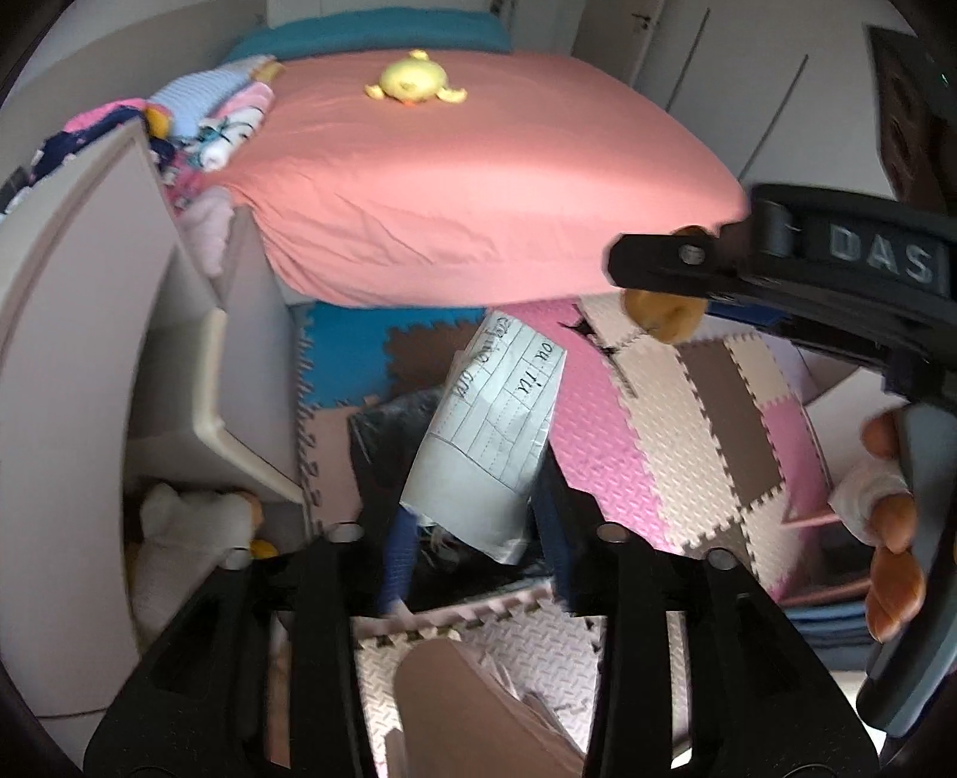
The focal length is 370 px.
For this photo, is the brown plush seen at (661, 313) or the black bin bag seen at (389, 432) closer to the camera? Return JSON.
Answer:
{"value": "brown plush"}
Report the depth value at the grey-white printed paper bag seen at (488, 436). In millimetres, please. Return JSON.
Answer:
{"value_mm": 103}
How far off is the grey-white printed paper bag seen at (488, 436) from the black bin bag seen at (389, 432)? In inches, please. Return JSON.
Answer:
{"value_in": 22.0}
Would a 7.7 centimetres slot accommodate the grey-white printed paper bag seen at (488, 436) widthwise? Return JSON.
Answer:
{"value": true}
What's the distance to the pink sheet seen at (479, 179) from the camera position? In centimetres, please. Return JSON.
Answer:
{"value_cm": 64.9}
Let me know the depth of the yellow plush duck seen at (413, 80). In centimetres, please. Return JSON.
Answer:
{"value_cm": 67.9}
